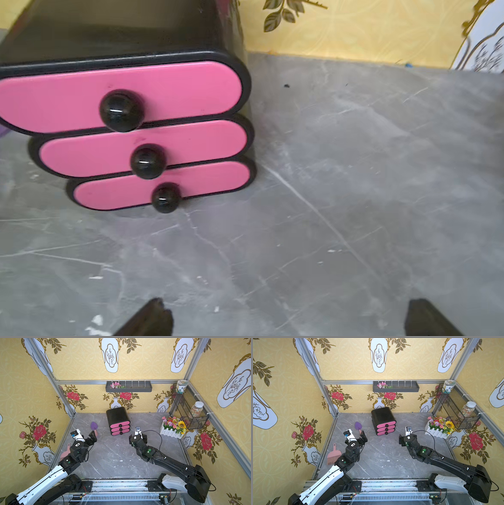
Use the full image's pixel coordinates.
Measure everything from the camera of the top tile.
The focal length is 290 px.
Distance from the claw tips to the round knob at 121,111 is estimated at 18.4 cm.
